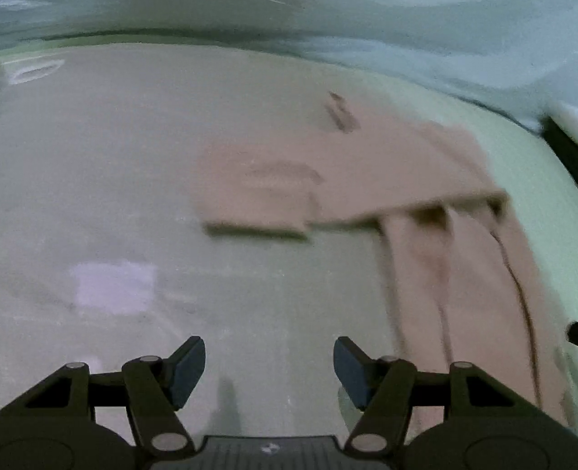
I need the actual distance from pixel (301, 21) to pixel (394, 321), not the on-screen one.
About 457 mm apart.
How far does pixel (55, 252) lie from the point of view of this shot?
Its depth is about 183 mm.
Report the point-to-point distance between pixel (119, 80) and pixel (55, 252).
Straight line: 233 mm.
